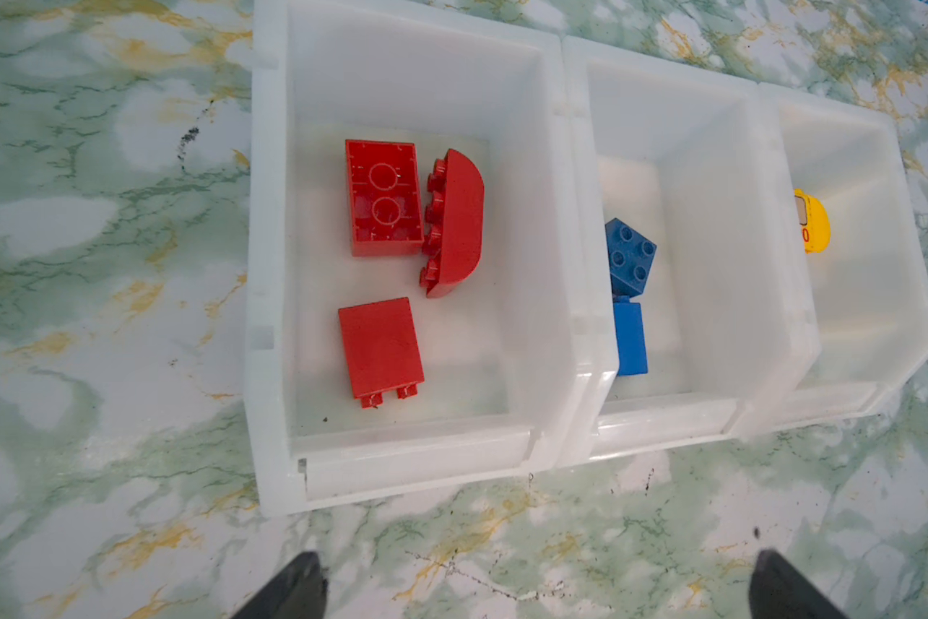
- Could you check whether the gripper is right or left of the red block at (377, 334) in this image?
A. right
B. left
- A.
- Express, in the camera's frame, the shift needed to bring the red lego at (454, 213) to the location of the red block at (377, 334): left/right, up/down, forward/back.
A. left 0.034m, up 0.053m, back 0.008m
B. left 0.034m, down 0.053m, back 0.008m
C. right 0.034m, up 0.053m, back 0.008m
D. right 0.034m, down 0.053m, back 0.008m
- B.
